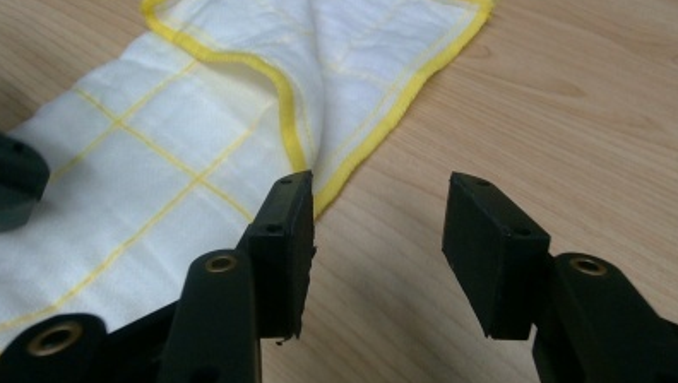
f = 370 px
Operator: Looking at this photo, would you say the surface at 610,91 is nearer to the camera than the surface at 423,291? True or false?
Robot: False.
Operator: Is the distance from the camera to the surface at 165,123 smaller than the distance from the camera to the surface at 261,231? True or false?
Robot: False.
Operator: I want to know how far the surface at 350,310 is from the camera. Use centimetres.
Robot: 13.5 cm.
